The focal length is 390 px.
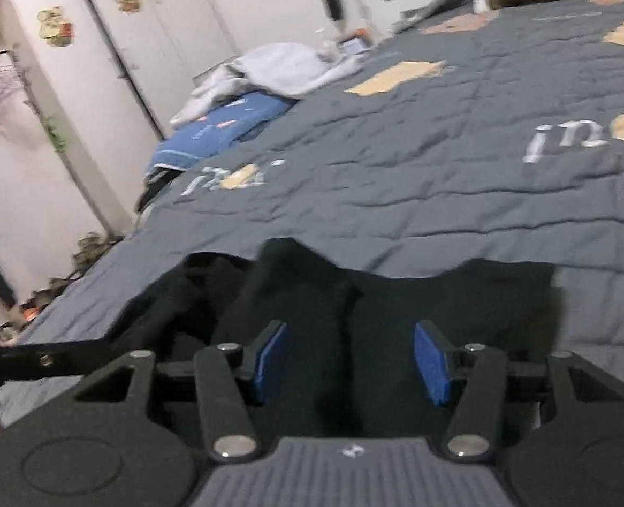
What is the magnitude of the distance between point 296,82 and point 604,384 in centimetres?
106.7

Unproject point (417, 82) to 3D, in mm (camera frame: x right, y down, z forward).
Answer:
(181, -299, 636)

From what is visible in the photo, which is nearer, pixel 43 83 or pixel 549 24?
pixel 549 24

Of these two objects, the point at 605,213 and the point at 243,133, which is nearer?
the point at 605,213

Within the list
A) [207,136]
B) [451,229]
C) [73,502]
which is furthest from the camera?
[207,136]

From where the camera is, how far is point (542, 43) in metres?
0.552

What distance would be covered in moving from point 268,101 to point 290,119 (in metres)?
0.278

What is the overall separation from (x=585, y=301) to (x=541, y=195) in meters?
0.112

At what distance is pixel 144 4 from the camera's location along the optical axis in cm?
172.7

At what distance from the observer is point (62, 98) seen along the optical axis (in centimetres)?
151.9

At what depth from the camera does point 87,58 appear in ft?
5.144

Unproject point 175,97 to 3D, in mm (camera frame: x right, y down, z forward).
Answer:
(-758, -827, 1956)

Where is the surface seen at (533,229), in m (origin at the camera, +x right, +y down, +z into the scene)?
(0.149, -0.015, 0.240)

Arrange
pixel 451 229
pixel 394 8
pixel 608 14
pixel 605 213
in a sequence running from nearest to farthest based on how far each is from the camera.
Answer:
1. pixel 605 213
2. pixel 451 229
3. pixel 608 14
4. pixel 394 8

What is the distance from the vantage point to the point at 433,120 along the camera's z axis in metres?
0.457

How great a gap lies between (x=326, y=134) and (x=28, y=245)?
78.57 inches

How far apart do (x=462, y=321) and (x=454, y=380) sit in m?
0.085

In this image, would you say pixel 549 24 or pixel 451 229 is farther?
pixel 549 24

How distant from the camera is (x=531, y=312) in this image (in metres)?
0.154

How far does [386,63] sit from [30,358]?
0.961 metres

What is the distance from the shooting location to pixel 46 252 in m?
1.867

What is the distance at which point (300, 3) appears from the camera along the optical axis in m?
1.783

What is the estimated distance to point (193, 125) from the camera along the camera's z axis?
3.338 ft
